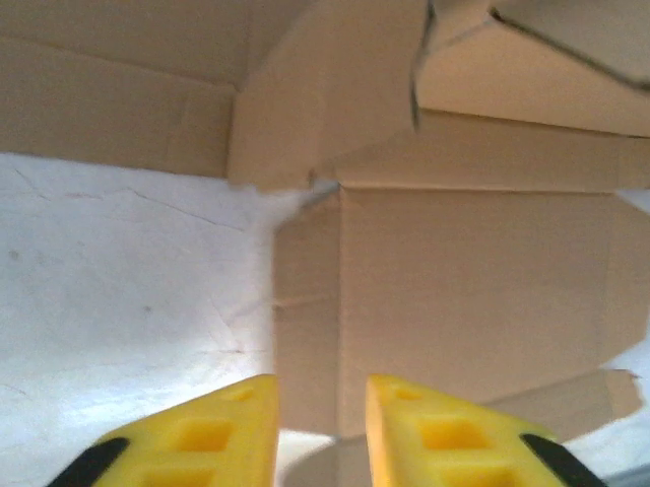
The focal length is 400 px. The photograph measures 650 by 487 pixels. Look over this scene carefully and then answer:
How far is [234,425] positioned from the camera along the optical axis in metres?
0.068

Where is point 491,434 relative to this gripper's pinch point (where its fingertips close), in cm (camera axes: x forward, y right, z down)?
(-2.9, 2.7, -0.5)

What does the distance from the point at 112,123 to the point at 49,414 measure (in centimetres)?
14.0

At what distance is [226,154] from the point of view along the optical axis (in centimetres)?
20.5

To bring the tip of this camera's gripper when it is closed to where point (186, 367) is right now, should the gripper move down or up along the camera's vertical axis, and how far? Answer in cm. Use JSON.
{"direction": "down", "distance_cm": 3.0}

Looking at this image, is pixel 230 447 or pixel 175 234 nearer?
pixel 230 447

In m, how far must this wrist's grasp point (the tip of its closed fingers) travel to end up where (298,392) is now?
0.153

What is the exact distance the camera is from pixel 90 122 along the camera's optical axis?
0.179 m

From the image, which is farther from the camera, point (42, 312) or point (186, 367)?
point (186, 367)

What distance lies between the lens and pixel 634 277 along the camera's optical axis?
1.194 ft

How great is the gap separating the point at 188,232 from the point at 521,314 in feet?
0.826

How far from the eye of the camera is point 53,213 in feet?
0.585

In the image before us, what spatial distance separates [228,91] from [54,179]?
9.1 cm

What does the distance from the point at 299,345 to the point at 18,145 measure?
0.168m

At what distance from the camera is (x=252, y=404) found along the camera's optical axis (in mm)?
74

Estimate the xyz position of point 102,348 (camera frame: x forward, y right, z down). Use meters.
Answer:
(0.192, -0.105, 0.050)

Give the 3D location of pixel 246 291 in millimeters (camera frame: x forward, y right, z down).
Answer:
(219, -40, 26)

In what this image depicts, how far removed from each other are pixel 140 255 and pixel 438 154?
187 millimetres

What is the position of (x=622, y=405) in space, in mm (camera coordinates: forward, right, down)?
(362, 277, 147)

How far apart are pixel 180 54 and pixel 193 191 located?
6.6cm

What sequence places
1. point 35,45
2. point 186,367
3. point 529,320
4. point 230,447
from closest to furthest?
point 230,447
point 35,45
point 186,367
point 529,320

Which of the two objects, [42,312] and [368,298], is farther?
[368,298]

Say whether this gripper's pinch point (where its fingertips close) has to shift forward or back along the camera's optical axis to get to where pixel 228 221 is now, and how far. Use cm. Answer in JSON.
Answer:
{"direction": "forward", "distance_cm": 11.8}

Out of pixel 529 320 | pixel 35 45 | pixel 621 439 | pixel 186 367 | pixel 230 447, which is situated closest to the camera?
pixel 230 447

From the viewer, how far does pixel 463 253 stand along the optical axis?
275mm

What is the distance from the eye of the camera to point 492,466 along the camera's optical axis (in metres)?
0.057

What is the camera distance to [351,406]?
252 mm
